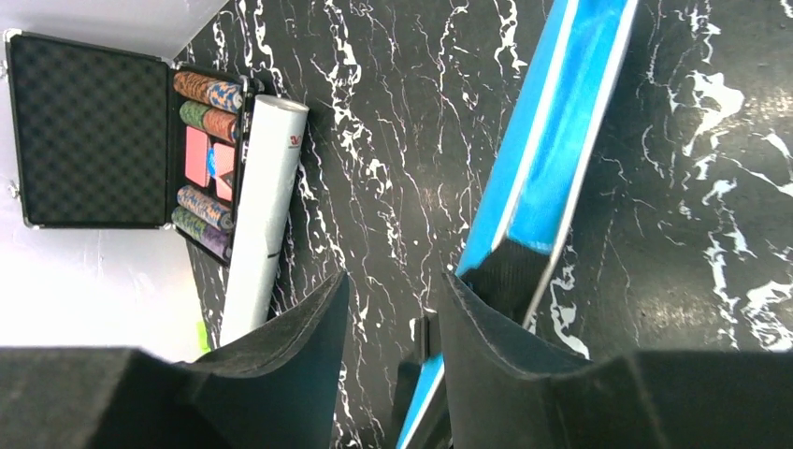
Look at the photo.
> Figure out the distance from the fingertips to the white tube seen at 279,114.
About 398 millimeters
